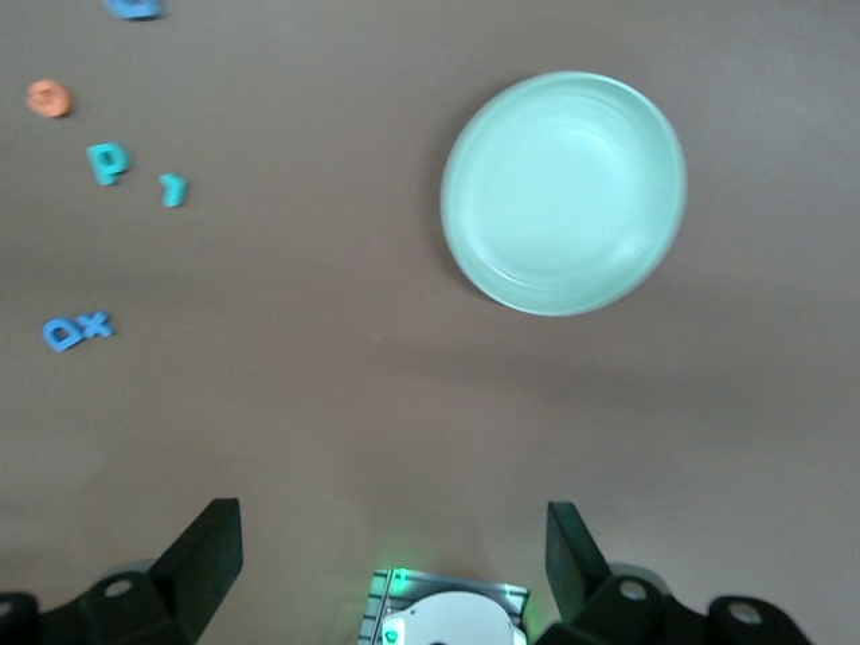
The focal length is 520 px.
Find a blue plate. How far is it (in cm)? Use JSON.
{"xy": [566, 178], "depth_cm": 44.1}
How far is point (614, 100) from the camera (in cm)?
40.9
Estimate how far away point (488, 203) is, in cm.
44.6
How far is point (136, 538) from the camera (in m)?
0.600
